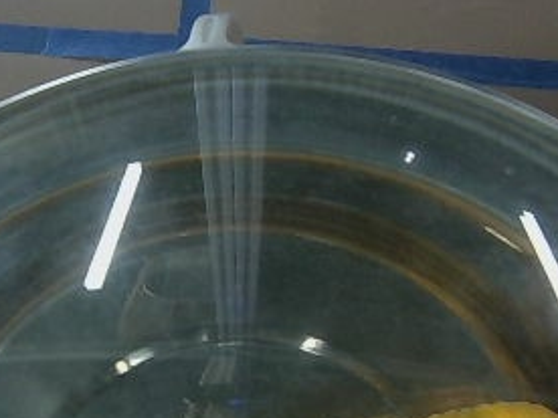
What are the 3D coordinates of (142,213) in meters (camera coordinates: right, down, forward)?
(-0.033, 0.001, 0.224)

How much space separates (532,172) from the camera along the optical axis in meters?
0.199

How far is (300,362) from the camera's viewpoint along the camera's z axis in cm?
26.8

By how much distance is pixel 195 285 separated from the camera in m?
0.251

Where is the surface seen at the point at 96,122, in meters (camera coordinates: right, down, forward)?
(-0.039, -0.018, 0.200)

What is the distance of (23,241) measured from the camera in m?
0.216

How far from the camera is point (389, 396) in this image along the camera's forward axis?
0.875 ft

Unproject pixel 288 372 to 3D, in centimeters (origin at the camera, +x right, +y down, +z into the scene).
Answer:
(0.3, 4.7, 26.9)

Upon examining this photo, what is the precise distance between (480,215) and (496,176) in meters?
0.010

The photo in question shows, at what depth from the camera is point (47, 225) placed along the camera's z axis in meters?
0.216

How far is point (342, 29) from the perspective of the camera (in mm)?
330

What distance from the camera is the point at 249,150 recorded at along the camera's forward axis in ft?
0.691

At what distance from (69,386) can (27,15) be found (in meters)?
0.139

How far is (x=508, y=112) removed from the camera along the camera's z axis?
19.4cm
